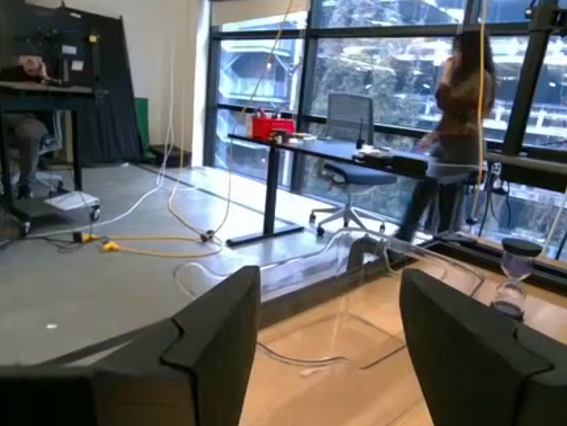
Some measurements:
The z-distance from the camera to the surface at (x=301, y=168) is 4.05 m.
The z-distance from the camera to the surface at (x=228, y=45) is 4.79 m.
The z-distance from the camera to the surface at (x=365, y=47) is 3.74 m.
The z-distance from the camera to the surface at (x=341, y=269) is 0.63 m.
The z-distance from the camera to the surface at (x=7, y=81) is 2.69 m.
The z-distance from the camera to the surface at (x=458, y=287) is 0.62 m.
